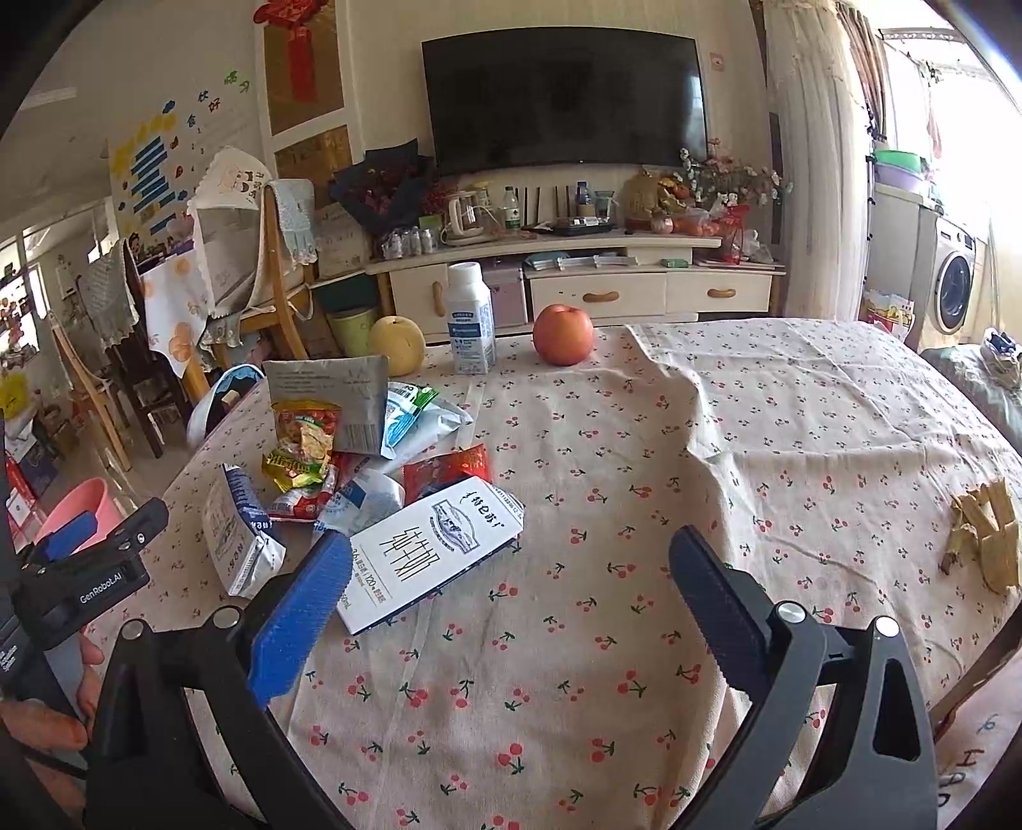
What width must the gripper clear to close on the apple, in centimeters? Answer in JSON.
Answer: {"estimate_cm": 7.6}
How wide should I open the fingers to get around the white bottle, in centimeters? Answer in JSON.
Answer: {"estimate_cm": 5.5}
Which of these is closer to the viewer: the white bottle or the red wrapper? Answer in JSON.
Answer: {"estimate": "red wrapper"}
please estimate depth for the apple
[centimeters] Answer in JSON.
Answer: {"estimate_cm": 45.6}
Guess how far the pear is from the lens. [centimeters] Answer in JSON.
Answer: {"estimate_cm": 47.7}
